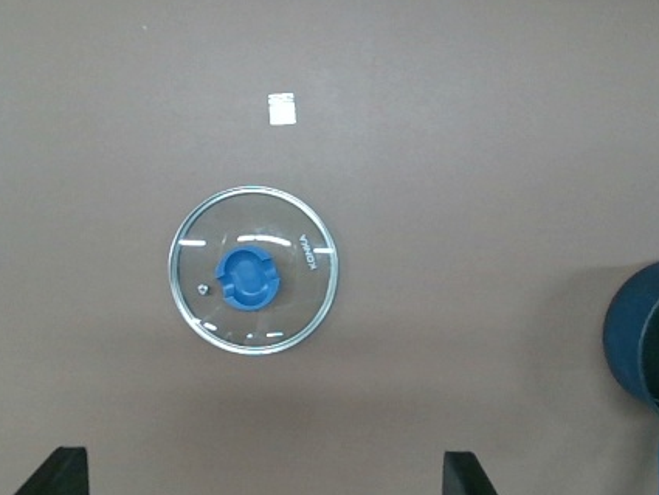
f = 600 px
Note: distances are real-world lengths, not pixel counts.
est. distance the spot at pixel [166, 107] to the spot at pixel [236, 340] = 24.8 centimetres
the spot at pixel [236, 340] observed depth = 62.0 centimetres
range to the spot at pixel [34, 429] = 62.5 centimetres
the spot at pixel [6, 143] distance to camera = 59.8 centimetres
